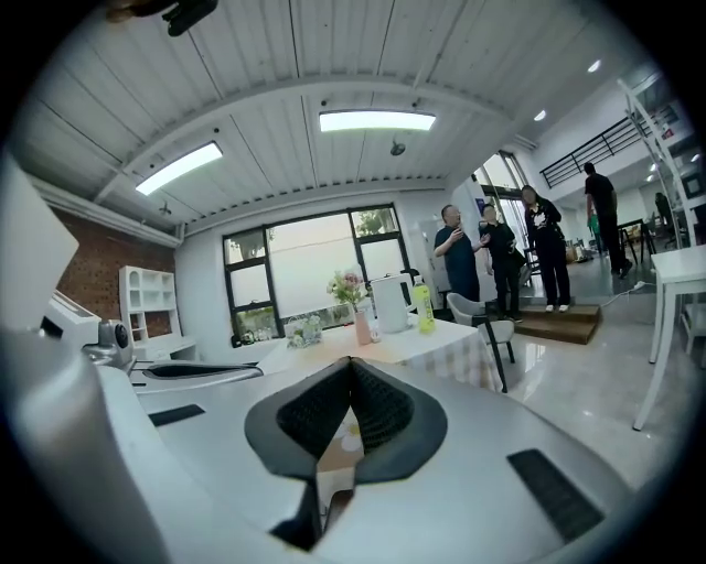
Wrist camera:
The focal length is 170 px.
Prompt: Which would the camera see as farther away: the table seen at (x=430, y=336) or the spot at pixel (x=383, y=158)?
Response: the spot at pixel (x=383, y=158)

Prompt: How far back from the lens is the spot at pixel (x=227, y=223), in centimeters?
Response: Estimated at 267.3 cm.

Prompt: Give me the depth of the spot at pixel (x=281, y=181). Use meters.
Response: Around 2.310 m.

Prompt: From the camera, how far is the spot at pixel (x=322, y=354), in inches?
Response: About 23.4 in from the camera.

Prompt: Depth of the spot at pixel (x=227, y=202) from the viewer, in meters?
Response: That's 2.360 m.

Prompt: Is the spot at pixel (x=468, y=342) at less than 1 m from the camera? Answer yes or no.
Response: yes

